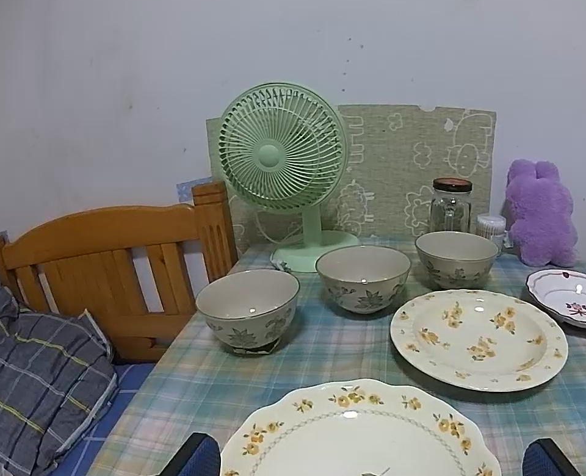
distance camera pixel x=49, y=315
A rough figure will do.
0.95 m
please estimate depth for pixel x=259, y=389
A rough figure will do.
0.37 m
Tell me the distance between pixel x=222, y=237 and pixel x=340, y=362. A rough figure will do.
0.49 m
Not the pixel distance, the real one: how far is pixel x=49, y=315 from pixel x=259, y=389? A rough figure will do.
0.91 m
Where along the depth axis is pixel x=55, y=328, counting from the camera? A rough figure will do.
0.89 m
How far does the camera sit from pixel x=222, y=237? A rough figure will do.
0.82 m
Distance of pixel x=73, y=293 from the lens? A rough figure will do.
0.99 m
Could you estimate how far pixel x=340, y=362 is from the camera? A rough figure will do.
0.40 m
